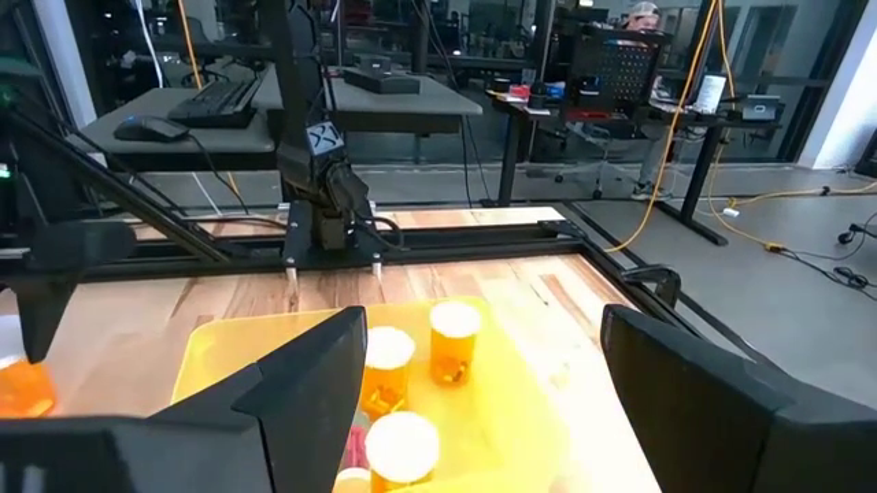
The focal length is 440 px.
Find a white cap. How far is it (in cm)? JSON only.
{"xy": [403, 451], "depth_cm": 26.1}
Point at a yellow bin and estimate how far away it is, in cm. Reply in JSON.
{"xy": [495, 418], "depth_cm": 36.9}
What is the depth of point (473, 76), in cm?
338.7
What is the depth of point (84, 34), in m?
2.606
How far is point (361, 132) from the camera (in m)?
0.874
